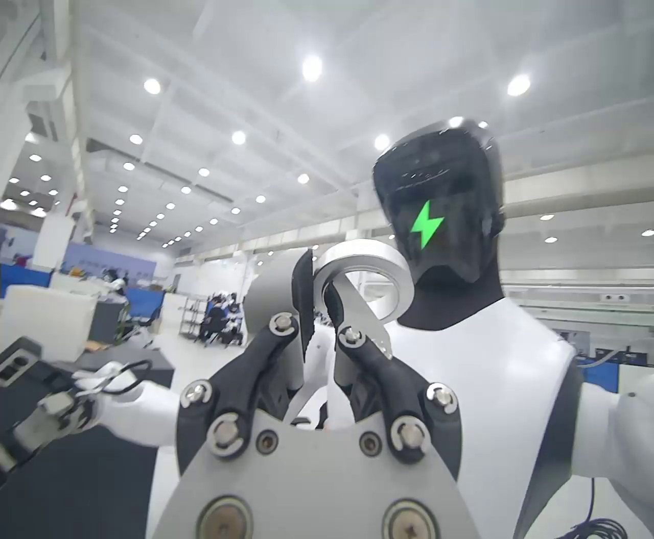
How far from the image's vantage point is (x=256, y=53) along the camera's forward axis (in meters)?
3.225

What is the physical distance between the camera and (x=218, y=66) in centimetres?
347.3

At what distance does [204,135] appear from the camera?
4794mm

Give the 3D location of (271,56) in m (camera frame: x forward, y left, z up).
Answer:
(3.226, 0.663, 2.997)

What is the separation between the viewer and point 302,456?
0.057m

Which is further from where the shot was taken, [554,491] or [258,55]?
[258,55]

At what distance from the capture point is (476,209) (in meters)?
0.295

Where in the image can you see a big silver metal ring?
[368,251]

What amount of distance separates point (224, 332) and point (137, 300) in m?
1.773

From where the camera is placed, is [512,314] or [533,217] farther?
[533,217]

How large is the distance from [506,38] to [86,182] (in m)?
9.236

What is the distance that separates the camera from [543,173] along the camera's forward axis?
153.42 inches

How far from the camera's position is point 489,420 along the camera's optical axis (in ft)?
0.679

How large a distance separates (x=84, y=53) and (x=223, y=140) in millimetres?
2502

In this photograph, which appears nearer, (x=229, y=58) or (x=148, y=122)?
(x=229, y=58)

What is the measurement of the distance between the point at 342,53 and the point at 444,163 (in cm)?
386.7

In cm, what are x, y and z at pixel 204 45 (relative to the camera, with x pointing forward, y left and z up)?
(321.1, 161.7, 320.1)

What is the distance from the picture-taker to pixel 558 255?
4822 millimetres
